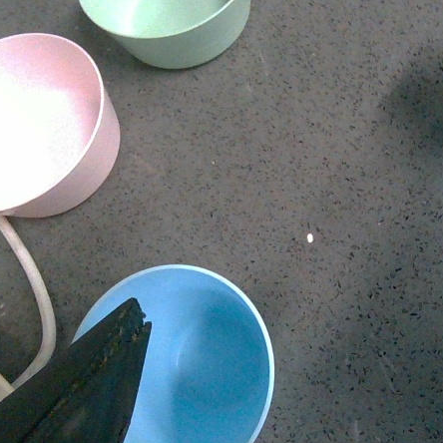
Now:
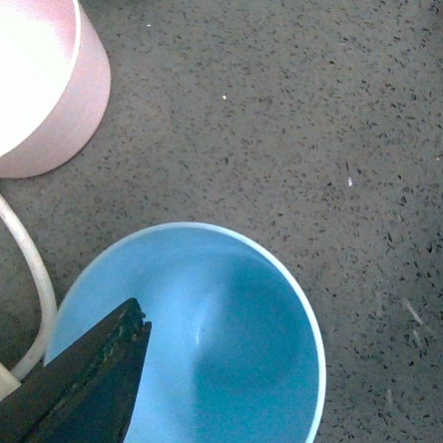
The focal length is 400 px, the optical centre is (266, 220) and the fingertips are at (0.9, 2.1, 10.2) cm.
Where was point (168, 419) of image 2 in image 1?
[150, 422]
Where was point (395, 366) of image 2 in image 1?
[339, 391]
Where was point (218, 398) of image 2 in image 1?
[190, 411]
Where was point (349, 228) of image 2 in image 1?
[307, 276]
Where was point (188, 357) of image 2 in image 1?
[168, 377]
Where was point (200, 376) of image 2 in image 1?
[177, 392]
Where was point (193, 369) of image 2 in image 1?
[171, 386]
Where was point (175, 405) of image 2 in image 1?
[155, 413]
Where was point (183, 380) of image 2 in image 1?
[163, 395]
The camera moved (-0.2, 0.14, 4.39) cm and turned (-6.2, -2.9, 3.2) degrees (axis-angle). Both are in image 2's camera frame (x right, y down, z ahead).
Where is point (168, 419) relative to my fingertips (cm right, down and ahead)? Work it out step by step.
Match in image 1: (150, 422)
Lens distortion: small
With the camera's turn undone = (150, 422) rotated by (6.2, 2.9, -3.2) degrees = (186, 373)
Disparity in y = 373 - 419 = -46 px
Pixels from centre = 373 - 220 = 153 px
Depth = (focal length · move down - pixels from centre · move ahead) / disparity = (400 · 0.14 - 153 · 4.39) / (-46) = (56 - 671.67) / (-46) = -615.67 / (-46) = 13.4 cm
Right of the camera = (x - centre x) · depth / focal length = (168 - 266) · 13.4 / 400 = -3.3 cm
Down from the camera = (y - centre y) · depth / focal length = (419 - 220) · 13.4 / 400 = 6.7 cm
From the fingertips = (right, down, depth) - fingertips = (-3.3, 6.7, 13.4) - (0.9, 2.1, 10.2) = (-4.2, 4.6, 3.2) cm
Between the fingers? no
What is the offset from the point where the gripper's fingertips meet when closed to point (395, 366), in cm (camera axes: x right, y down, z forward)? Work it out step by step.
Match in image 1: (339, 391)
Lens distortion: small
With the camera's turn undone = (339, 391) rotated by (6.2, 2.9, -3.2) degrees = (365, 339)
Disparity in x = 365 - 395 = -30 px
Pixels from centre = 365 - 266 = 99 px
Depth = (focal length · move right - pixels from centre · move ahead) / disparity = (400 · (-0.2) - 99 · 4.39) / (-30) = (-80 - 434.61) / (-30) = -514.61 / (-30) = 17.2 cm
Right of the camera = (x - centre x) · depth / focal length = (395 - 266) · 17.2 / 400 = 5.5 cm
Down from the camera = (y - centre y) · depth / focal length = (366 - 220) · 17.2 / 400 = 6.3 cm
From the fingertips = (right, down, depth) - fingertips = (5.5, 6.3, 17.2) - (0.9, 2.1, 10.2) = (4.6, 4.2, 7.0) cm
Between the fingers? no
